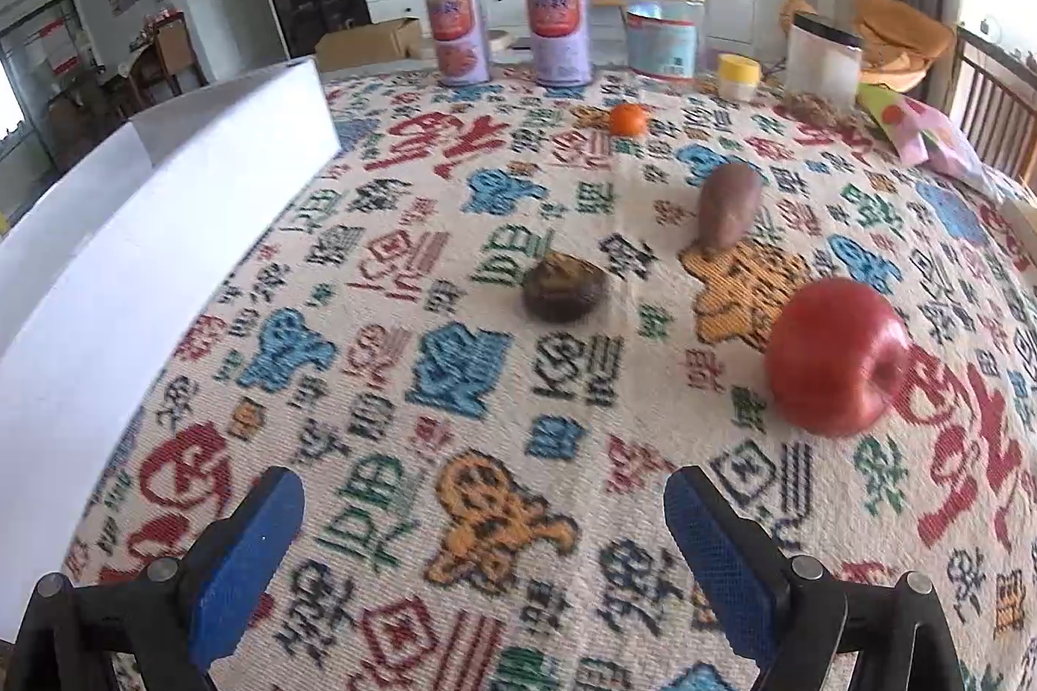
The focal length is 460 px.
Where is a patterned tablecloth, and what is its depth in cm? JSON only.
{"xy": [398, 426], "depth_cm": 19.9}
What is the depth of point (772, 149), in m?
0.32
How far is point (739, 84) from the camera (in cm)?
36.4
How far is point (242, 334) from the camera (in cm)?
25.3
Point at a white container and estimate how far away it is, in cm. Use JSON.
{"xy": [825, 61], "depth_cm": 29.8}
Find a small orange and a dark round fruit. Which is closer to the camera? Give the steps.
Small orange: pixel (626, 119), depth ≈ 32.9 cm
Dark round fruit: pixel (564, 295), depth ≈ 20.6 cm
Compare the depths: 20.6 < 32.9
Closer: dark round fruit
